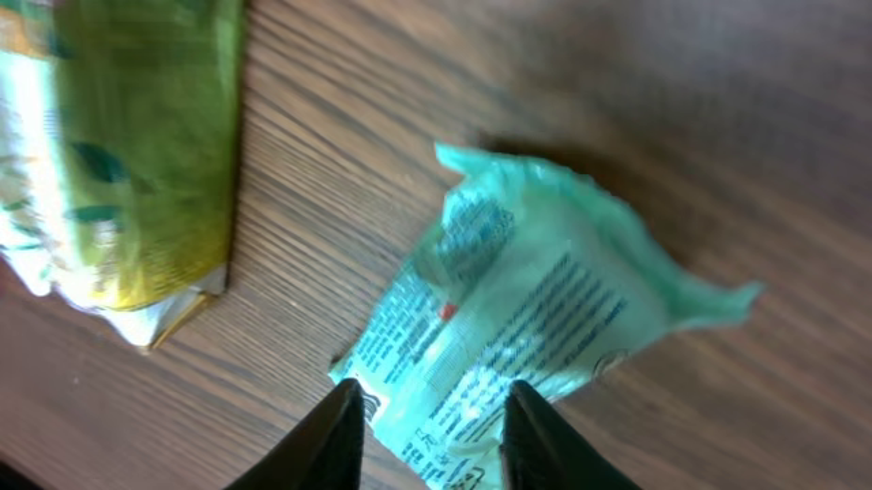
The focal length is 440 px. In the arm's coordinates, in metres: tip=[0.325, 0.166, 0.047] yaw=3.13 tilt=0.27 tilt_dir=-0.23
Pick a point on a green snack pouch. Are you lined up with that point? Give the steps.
Green snack pouch: pixel (540, 290)
Going straight down, the gripper lands at: (453, 348)
Error right in the image ≈ 0.020 m
Error up in the image ≈ 0.019 m
Image right, in the arm's axes = (cos(yaw), sin(yaw)) = (cos(3.13), sin(3.13)) = (-1.000, 0.012)
Image up, in the arm's axes = (-sin(yaw), cos(yaw)) = (-0.012, -1.000)
Move = error right × image right + error up × image up = 0.020 × (-1.000, 0.012) + 0.019 × (-0.012, -1.000) = (-0.020, -0.019) m
New position = tip + move = (0.325, 0.166) + (-0.020, -0.019) = (0.305, 0.147) m
Length of the move = √((-0.020)² + (-0.019)²) = 0.028 m
Lined up (within 0.02 m)? 0.028 ≥ 0.02, so no
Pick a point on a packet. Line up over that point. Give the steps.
Packet: pixel (119, 68)
Going straight down, the gripper lands at: (453, 348)
Error right in the image ≈ -0.086 m
Error up in the image ≈ 0.068 m
Image right, in the arm's axes = (cos(yaw), sin(yaw)) = (cos(3.13), sin(3.13)) = (-1.000, 0.012)
Image up, in the arm's axes = (-sin(yaw), cos(yaw)) = (-0.012, -1.000)
Move = error right × image right + error up × image up = -0.086 × (-1.000, 0.012) + 0.068 × (-0.012, -1.000) = (0.085, -0.069) m
New position = tip + move = (0.325, 0.166) + (0.085, -0.069) = (0.410, 0.097) m
Length of the move = √(0.085² + (-0.069)²) = 0.109 m
Already lined up (within 0.02 m)? 0.109 ≥ 0.02, so no
